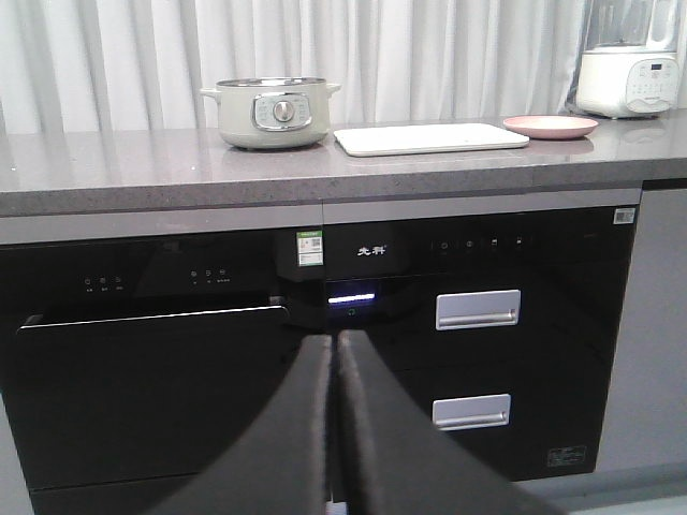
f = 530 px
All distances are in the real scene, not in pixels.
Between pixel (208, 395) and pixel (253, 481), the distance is 101.4 centimeters.
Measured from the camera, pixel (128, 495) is 107.2 centimeters away.
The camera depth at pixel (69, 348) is 94.1 centimeters.
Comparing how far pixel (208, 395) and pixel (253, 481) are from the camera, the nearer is pixel (253, 481).
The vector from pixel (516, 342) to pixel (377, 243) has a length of 36.6 centimeters.
